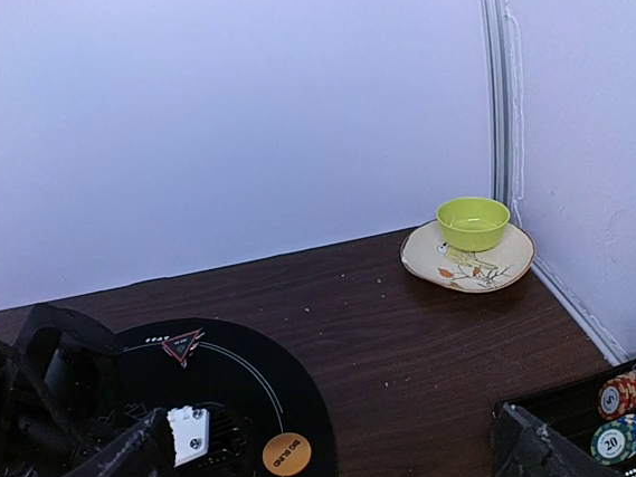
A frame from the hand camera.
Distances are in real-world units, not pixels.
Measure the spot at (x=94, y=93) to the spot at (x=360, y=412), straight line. Approximately 0.597 m.
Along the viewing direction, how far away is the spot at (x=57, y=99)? Approximately 0.507 m.
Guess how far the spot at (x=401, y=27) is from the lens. Approximately 0.504 m.
